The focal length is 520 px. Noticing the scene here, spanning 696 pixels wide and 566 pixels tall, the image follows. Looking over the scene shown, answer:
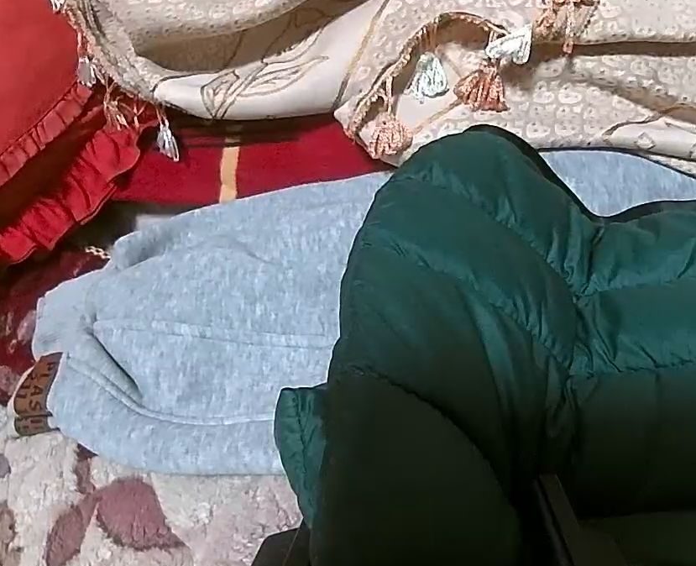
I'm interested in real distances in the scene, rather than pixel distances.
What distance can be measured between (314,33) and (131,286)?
0.194 metres

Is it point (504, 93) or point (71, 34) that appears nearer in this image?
point (504, 93)

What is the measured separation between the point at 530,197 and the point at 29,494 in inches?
10.50

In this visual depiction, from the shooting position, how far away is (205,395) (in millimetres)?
216

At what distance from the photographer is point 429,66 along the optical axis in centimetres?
27.2

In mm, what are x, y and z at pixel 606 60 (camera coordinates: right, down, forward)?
(134, -129, 243)

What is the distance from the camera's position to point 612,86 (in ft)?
0.806

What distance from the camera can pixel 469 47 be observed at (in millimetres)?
262

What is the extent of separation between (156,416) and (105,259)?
0.208 meters

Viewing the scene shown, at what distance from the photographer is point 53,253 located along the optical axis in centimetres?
35.5

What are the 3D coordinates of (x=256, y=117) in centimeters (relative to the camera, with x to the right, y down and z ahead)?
(-6.0, -10.5, 31.3)

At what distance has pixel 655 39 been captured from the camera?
0.743 feet

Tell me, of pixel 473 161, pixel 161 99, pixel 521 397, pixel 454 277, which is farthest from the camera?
pixel 161 99

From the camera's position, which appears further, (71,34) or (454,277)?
(71,34)

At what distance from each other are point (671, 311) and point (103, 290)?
0.825 feet

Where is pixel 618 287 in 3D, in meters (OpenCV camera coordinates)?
(0.080, -0.001, 0.141)

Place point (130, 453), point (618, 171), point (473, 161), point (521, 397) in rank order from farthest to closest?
point (618, 171)
point (130, 453)
point (473, 161)
point (521, 397)

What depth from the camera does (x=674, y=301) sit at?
0.413 ft

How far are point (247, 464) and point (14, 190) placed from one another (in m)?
0.289

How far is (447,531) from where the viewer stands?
81 mm

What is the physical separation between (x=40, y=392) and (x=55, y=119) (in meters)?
0.202

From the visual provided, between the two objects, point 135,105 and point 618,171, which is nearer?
point 618,171

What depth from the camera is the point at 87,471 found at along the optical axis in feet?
0.718
